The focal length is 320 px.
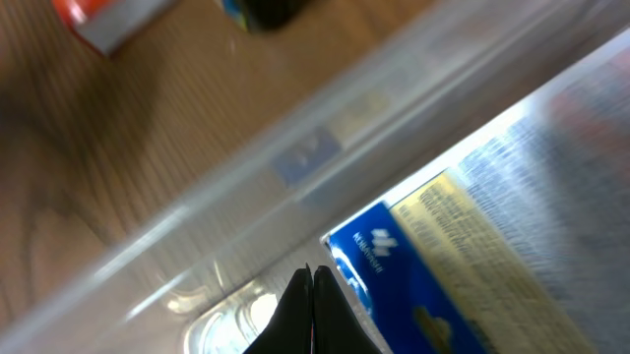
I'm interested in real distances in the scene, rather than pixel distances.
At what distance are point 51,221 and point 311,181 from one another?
16.7cm

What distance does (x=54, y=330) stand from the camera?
182 millimetres

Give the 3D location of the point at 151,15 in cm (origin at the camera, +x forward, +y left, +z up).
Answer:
(20.8, 10.6, 10.5)

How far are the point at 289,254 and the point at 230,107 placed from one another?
0.297 ft

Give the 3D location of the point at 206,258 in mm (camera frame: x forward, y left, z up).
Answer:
(171, 57, -44)

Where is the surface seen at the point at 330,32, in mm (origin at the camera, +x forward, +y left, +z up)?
(182, -10, 82)

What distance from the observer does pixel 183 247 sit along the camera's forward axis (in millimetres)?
175

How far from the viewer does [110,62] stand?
0.212 metres

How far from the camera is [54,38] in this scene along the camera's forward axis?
8.95 inches

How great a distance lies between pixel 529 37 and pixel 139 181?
22.6 centimetres

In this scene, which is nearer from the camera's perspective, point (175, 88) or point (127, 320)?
point (127, 320)

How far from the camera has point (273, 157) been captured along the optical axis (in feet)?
0.573

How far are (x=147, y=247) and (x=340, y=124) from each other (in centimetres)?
12.8

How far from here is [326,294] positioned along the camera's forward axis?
74 mm

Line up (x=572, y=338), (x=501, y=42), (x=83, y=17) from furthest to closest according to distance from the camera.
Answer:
1. (x=83, y=17)
2. (x=501, y=42)
3. (x=572, y=338)

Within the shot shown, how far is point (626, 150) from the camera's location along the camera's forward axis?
0.104 meters

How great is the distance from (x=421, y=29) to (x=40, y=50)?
0.261 m

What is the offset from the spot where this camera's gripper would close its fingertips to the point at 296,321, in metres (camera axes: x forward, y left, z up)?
(-0.031, 0.003, 0.006)

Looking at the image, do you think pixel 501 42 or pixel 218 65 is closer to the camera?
pixel 501 42

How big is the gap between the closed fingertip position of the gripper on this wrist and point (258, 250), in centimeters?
7.7

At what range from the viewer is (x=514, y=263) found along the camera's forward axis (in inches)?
4.26

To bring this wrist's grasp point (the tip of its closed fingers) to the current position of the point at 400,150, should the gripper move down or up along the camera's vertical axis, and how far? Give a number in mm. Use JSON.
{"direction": "up", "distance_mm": 47}

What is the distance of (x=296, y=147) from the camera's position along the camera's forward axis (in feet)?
0.568

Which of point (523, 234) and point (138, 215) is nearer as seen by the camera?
point (523, 234)

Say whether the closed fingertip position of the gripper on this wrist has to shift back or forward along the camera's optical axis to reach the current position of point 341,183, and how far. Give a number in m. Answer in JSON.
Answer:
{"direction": "forward", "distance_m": 0.069}

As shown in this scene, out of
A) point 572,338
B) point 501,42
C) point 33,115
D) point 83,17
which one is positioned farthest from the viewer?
point 33,115

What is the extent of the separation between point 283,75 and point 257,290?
0.119 metres
